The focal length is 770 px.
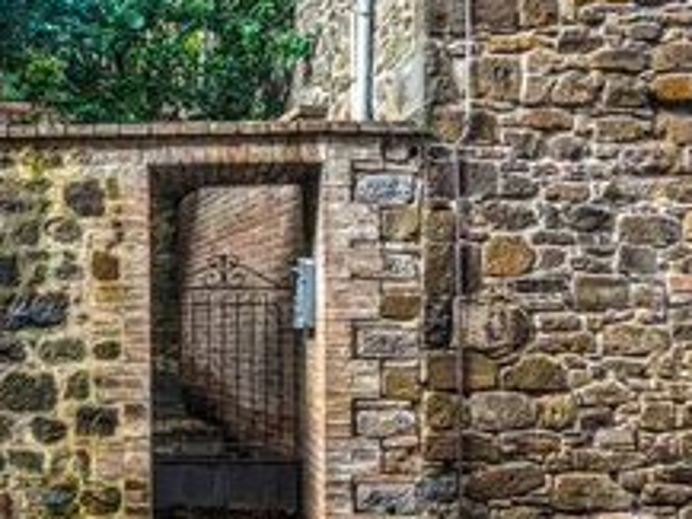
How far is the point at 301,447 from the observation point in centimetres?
521

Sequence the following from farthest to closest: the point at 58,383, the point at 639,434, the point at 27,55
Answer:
the point at 27,55, the point at 639,434, the point at 58,383

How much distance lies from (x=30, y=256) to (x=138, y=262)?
2.02ft

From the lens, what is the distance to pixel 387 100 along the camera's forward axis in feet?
17.3

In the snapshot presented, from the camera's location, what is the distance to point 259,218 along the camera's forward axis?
7.28 metres

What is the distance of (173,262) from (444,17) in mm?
4385

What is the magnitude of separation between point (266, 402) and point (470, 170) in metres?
3.08

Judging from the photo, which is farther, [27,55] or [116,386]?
[27,55]

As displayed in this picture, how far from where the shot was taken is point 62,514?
396 centimetres

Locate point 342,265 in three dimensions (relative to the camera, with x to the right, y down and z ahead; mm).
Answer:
(-65, 54, 4445)

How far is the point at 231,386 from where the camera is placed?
718 cm

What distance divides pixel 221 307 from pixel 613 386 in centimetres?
363

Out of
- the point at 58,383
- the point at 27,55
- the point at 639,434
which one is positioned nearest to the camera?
the point at 58,383

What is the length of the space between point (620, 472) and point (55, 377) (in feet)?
10.7

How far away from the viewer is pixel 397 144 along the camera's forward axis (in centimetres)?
460

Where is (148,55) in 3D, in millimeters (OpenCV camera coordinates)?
(-1889, -1874, 7147)

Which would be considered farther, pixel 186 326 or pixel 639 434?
pixel 186 326

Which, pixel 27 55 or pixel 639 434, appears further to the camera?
pixel 27 55

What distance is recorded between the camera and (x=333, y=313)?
4.42m

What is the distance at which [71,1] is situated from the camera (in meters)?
6.98

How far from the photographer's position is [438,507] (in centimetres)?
444

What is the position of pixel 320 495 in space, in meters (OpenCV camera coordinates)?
(-0.17, 1.36, 4.34)

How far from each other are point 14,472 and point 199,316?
375 cm
